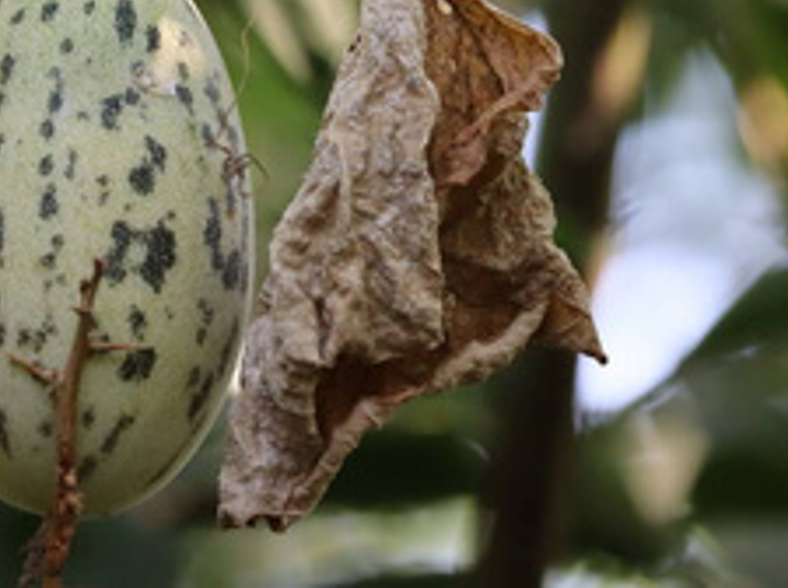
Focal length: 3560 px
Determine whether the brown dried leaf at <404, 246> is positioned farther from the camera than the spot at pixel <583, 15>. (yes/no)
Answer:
no
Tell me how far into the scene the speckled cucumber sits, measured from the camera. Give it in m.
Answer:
The depth at the speckled cucumber is 0.395m.
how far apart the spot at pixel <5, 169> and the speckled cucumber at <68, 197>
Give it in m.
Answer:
The direct distance between the spot at pixel <5, 169> and the speckled cucumber at <68, 197> works out to 0.008m.
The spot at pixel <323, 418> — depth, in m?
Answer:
The spot at pixel <323, 418> sits 0.396m from the camera.
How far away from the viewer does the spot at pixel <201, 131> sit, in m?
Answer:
The spot at pixel <201, 131> appears at a camera distance of 0.406m.
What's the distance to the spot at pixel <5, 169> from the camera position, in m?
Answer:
The range from the camera to the spot at pixel <5, 169> is 0.398m.
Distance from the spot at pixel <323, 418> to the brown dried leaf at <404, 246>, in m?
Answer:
In the real scene, the brown dried leaf at <404, 246> and the spot at pixel <323, 418> are separated by 0.021m, point to point.
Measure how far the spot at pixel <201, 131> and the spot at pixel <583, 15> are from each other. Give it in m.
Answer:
Measured point to point, the spot at pixel <201, 131> and the spot at pixel <583, 15> are 0.172m apart.
